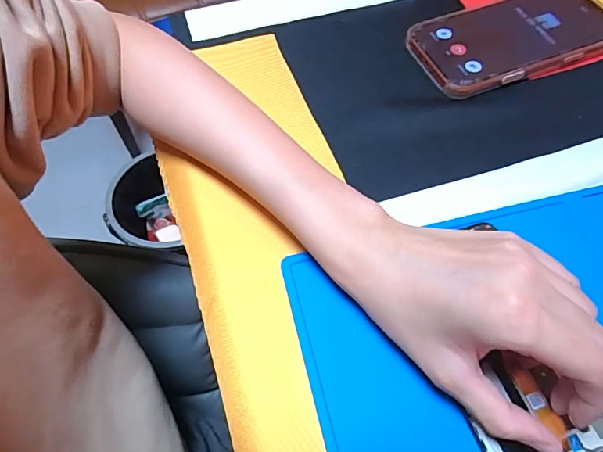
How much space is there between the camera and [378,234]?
23.0 centimetres

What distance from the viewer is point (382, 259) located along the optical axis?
0.219 meters

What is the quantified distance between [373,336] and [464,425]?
61mm

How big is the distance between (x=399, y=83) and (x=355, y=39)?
6.4 cm

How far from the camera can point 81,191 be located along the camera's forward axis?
4.327 feet

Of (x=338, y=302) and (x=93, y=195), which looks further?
(x=93, y=195)

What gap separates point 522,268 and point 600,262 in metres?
0.124

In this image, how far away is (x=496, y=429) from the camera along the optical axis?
19.8 centimetres

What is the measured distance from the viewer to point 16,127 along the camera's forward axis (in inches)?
9.19

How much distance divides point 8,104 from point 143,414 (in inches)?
9.89

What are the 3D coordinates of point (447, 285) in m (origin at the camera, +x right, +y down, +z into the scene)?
(0.064, 0.026, 0.194)

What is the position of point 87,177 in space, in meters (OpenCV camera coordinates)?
(-0.643, -0.145, 1.314)

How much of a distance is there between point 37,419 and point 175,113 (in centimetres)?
22.4

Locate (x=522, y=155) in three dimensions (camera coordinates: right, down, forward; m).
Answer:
(0.153, -0.049, 0.306)

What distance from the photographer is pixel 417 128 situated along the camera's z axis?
0.320 meters

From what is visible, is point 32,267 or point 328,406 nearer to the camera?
point 328,406

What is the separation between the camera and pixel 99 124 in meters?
1.257

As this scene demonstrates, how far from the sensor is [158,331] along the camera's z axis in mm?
466

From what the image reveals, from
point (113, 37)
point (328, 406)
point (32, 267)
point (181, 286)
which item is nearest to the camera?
point (328, 406)

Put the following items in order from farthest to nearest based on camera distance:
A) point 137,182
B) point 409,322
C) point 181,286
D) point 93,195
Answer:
point 93,195
point 137,182
point 181,286
point 409,322

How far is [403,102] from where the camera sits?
33.5 centimetres

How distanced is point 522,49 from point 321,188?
0.730ft
